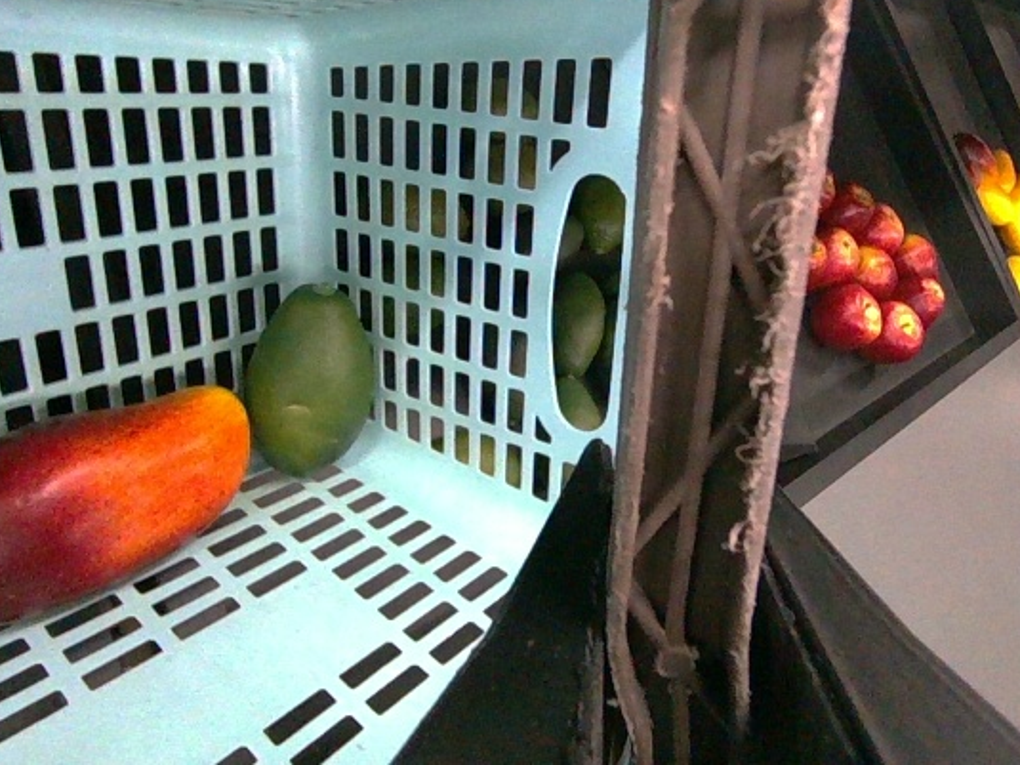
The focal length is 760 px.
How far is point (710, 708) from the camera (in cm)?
7.0
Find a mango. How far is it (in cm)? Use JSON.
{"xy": [88, 491], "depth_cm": 25.9}
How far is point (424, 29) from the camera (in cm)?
29.8
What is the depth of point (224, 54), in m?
0.317
